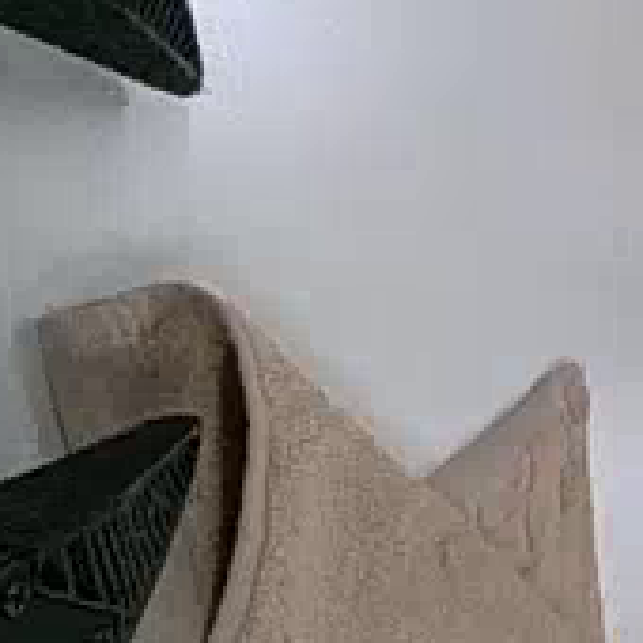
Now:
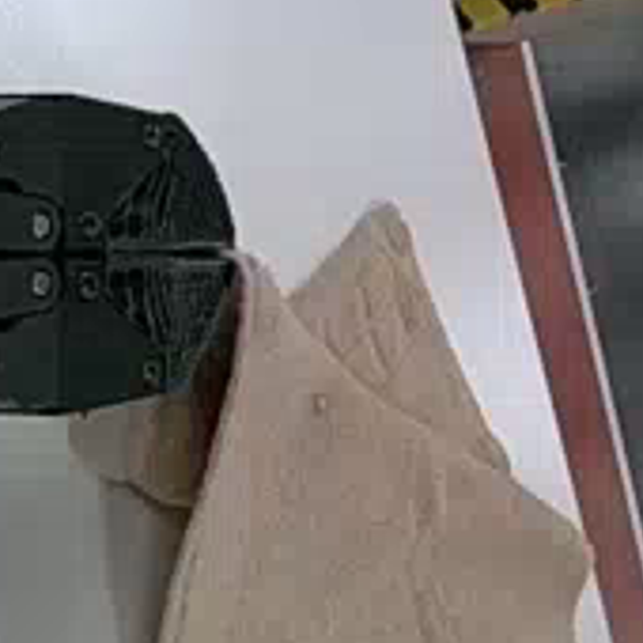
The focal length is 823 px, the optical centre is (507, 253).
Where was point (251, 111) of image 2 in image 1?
[459, 189]
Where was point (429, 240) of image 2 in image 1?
[594, 377]
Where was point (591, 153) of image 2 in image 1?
out of view
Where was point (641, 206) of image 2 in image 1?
out of view
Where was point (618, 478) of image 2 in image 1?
out of view
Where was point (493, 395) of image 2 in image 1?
[612, 574]
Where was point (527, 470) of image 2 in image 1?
out of view
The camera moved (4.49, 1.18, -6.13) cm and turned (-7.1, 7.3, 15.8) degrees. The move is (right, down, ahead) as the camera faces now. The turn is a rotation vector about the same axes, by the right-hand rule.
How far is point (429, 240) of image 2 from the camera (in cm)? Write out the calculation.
Same point in image 1: (594, 377)
Lens distortion: small
Corrected for the turn = (594, 377) rotated by (7.1, -7.3, -15.8) degrees = (506, 261)
Parallax in x = 506 - 429 = 77 px
Pixels from centre = 506 - 507 = -1 px
Depth = (focal length * move right - pixels from centre * move ahead) / parallax = (823 * 4.49 - (-1) * (-6.13)) / 77 = (3695.27 - 6.13) / 77 = 3689.14 / 77 = 47.9 cm
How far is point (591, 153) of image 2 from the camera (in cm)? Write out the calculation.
Same point in image 1: out of view, so can't triangulate
Depth by eye ~ 366.6 cm
